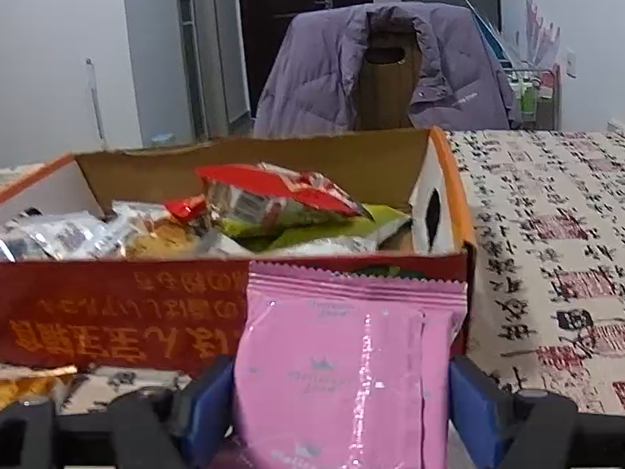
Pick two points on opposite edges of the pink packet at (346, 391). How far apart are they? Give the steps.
Real size ≈ 4.9 cm
Edges: (235, 381), (446, 401)
Size in the image = √((446 − 235)² + (401 − 381)²) = 212 px
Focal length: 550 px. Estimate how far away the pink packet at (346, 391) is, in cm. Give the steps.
Distance from the camera = focal length × real size ÷ size in the image = 550 × 4.9 ÷ 212 = 12.7 cm
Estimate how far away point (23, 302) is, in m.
0.246
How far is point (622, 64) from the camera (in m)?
1.344
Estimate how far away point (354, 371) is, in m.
0.126
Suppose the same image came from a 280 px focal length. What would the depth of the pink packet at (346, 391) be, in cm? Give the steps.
Distance from the camera = focal length × real size ÷ size in the image = 280 × 4.9 ÷ 212 = 6.5 cm
